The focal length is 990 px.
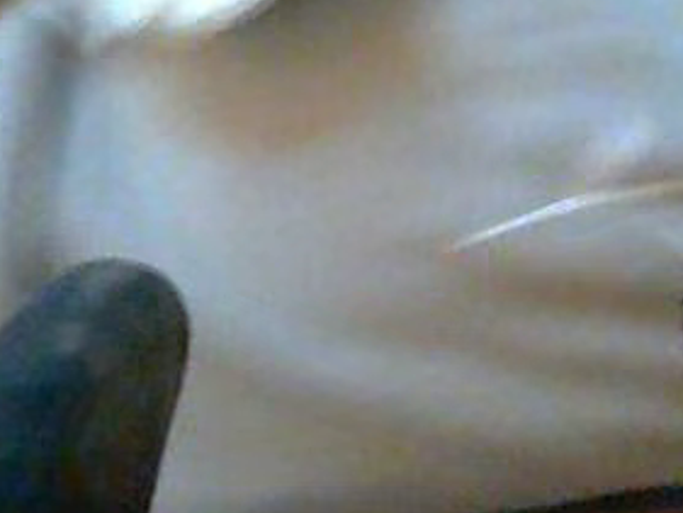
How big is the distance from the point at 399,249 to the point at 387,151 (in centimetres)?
2.6

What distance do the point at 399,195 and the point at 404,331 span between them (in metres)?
0.04

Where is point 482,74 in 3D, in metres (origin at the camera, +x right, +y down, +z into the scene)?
(0.037, -0.047, 0.250)

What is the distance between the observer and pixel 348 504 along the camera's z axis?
28.0 cm

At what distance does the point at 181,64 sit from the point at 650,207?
128 millimetres

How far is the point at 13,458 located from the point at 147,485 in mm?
31

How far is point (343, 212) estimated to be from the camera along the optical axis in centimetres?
25.5

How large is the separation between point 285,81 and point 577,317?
0.10 meters

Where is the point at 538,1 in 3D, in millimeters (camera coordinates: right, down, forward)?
(51, -66, 251)

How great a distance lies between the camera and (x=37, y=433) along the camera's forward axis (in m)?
0.07

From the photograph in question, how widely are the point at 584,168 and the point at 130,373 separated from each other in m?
0.19

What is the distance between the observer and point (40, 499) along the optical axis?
6.5 centimetres

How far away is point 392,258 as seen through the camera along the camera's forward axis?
258 millimetres

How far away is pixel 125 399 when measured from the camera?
84mm

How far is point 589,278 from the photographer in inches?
10.14

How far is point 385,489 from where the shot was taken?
0.916ft

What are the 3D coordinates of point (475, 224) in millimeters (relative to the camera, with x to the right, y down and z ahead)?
(35, -8, 255)

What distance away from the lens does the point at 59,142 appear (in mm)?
257
